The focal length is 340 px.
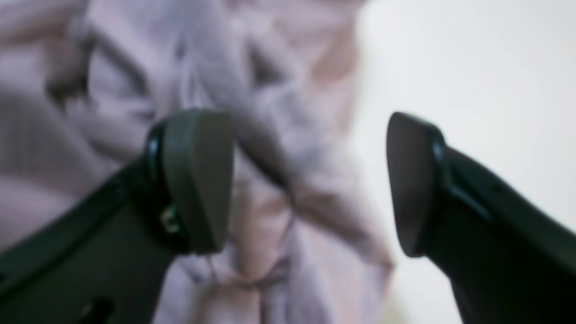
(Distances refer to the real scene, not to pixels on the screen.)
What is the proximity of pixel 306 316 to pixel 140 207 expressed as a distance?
4.60 inches

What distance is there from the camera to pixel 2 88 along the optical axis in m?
0.17

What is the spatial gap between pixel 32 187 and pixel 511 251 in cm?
20.1

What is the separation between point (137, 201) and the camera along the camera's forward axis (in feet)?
0.26

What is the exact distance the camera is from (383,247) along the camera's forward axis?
0.18 m

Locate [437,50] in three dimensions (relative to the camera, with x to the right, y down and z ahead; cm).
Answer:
(9.4, -7.0, 20.9)

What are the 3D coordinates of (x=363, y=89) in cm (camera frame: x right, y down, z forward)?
(4.5, -4.3, 20.3)

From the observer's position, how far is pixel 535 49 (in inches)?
8.40

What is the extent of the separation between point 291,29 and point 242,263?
12.9 centimetres

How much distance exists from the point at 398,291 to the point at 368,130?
0.302 ft

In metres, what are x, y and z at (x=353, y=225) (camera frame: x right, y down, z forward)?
(0.034, 0.032, 0.174)

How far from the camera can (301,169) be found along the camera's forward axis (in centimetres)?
16.8

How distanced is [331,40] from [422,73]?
6.1 centimetres

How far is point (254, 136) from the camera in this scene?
6.77 inches

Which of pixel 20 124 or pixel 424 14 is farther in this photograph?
pixel 424 14

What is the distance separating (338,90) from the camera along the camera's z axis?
200 millimetres

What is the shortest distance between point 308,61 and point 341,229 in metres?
0.09

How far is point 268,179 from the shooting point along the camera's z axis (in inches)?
6.92

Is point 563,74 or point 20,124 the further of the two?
point 563,74

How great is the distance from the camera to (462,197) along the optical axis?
0.237 feet
